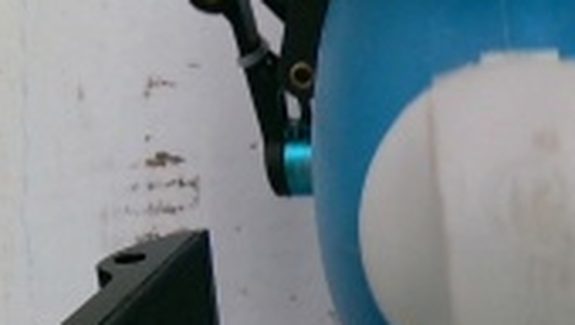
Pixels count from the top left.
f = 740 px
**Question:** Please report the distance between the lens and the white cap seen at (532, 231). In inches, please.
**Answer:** 2.7 in.

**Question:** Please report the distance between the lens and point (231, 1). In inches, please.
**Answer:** 6.0 in.

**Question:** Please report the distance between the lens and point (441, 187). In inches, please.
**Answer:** 2.8 in.

